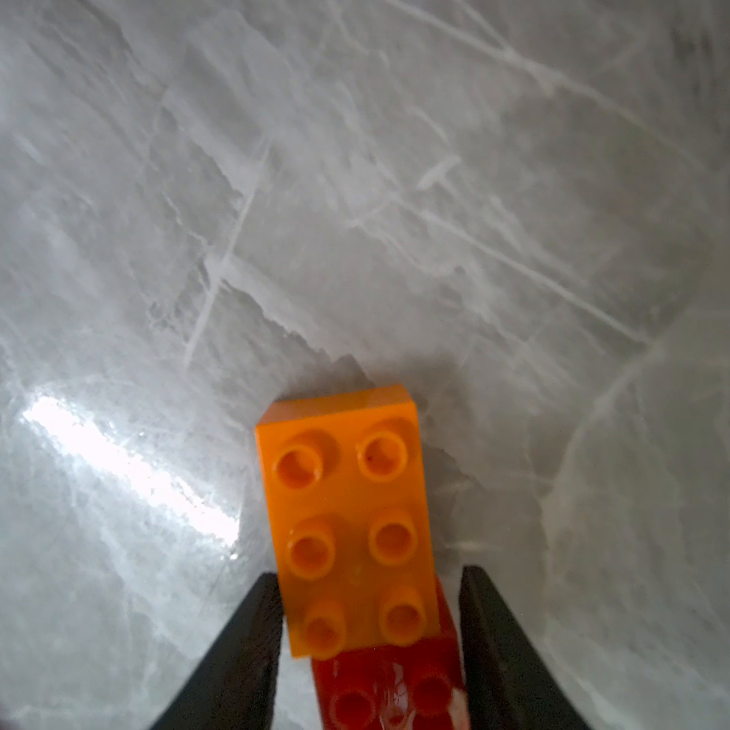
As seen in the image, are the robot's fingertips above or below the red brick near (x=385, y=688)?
The robot's fingertips appear above the red brick near (x=385, y=688) in the image.
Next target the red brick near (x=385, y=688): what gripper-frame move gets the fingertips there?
Should be 0.2 inches to the right, 0.2 inches down and 0.6 inches back.
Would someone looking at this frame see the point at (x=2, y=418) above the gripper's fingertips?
Yes.
